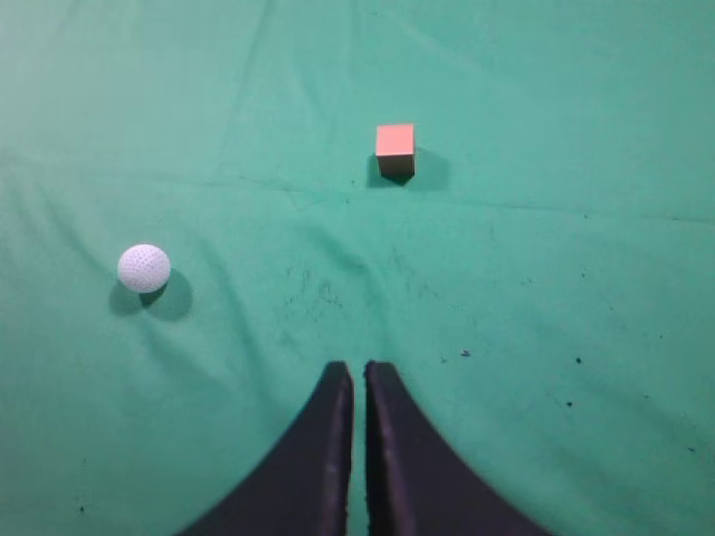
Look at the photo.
Report the depth value at the point at (460, 517).
A) 40 millimeters
B) 66 millimeters
B
Let me know whether the point at (332, 516) is farther from the camera than 100 millimeters.
A) No
B) Yes
A
depth of the point at (332, 491)
A) 139 millimeters
B) 72 millimeters
B
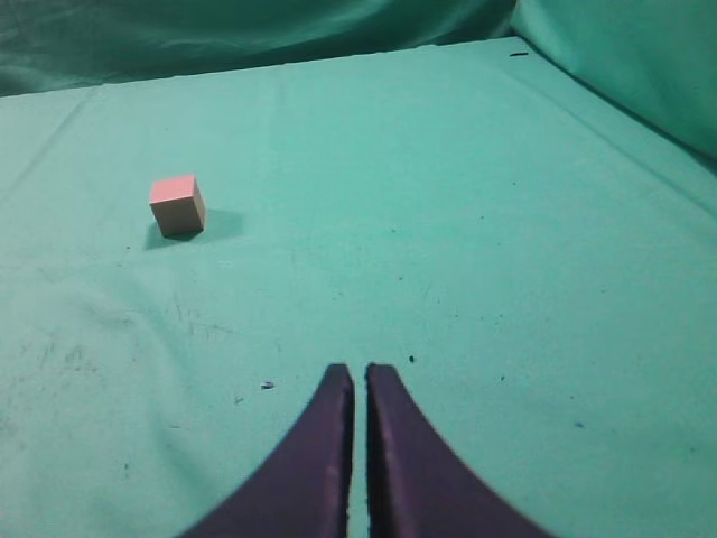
Report the depth value at the cube block @ (178, 205).
A) 236 millimeters
B) 357 millimeters
C) 816 millimeters
D) 540 millimeters
B
Let me know whether the point at (50, 252) is farther from the camera than 190 millimeters.
A) Yes
B) No
A
depth of the point at (233, 321)
A) 313 millimeters
B) 542 millimeters
A
